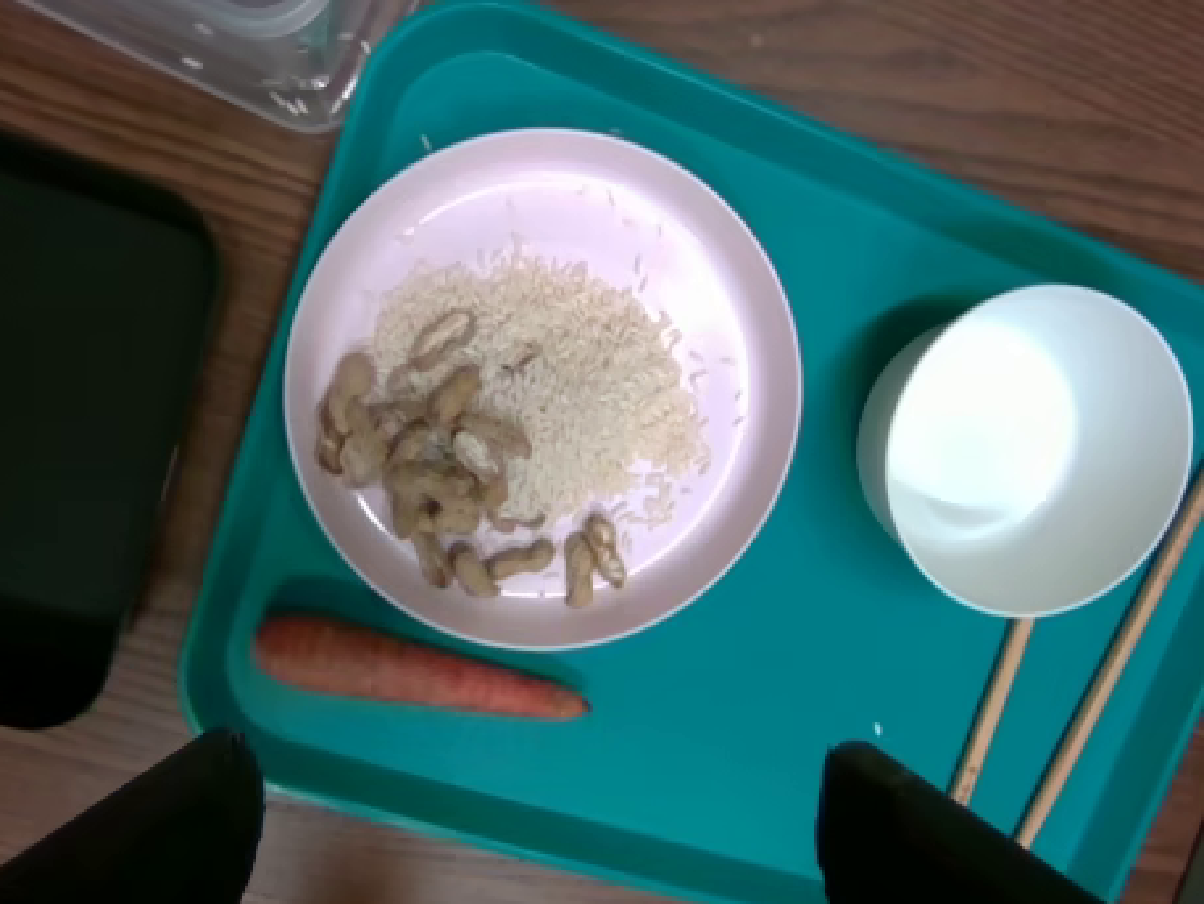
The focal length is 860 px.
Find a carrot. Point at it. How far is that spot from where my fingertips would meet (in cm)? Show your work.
Where the fingertips would meet: at (533, 774), depth ≈ 9.5 cm
Carrot: at (333, 657), depth ≈ 30.7 cm
Ahead = object depth - fingertip depth = 30.7 - 9.5 = 21.2 cm
Right of the fingertips ≈ -7.4 cm
Down from the fingertips ≈ 3.3 cm
Distance = sqrt(ahead^2 + right^2 + down^2) = sqrt(21.2^2 + (-7.4)^2 + 3.3^2) = 22.7 cm
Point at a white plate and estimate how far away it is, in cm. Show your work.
Pixel: (559, 193)
Edge pixels: (542, 130), (542, 647)
Size in pixels = 647 - 130 = 517 px
Actual size ≈ 18.7 cm
Depth = focal length * actual size / size in pixels = 860 * 18.7 / 517 = 31.1 cm
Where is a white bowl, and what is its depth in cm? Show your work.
Pixel: (1023, 438)
Edge pixels: (962, 320), (1109, 588)
Size in pixels = sqrt((1109 - 962)^2 + (588 - 320)^2) = 306 px
Actual size ≈ 11.4 cm
Depth = focal length * actual size / size in pixels = 860 * 11.4 / 306 = 32.0 cm
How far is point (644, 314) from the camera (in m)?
0.320
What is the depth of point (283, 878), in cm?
34.6
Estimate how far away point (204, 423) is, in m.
0.315
